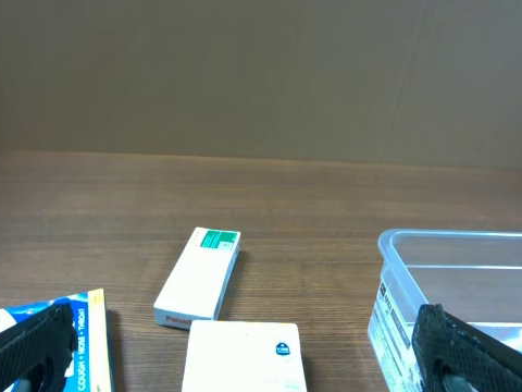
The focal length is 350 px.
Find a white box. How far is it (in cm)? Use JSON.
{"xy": [191, 295], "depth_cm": 30.1}
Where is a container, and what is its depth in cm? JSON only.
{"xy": [508, 279], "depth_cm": 29.7}
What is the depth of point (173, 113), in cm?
58.1
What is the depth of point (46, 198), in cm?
47.2
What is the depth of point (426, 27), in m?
0.522
